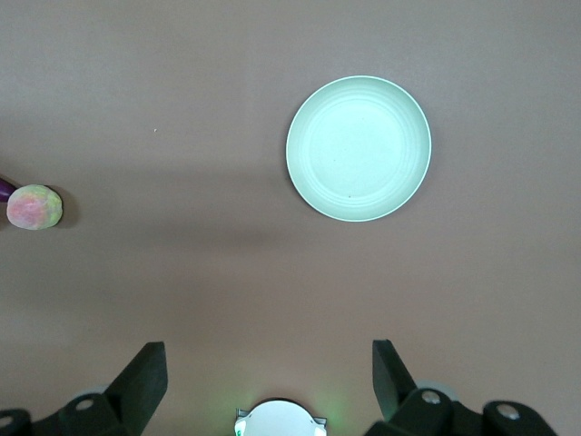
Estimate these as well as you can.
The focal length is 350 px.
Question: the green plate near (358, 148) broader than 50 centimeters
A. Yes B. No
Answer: B

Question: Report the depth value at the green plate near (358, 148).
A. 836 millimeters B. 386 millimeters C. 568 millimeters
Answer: C

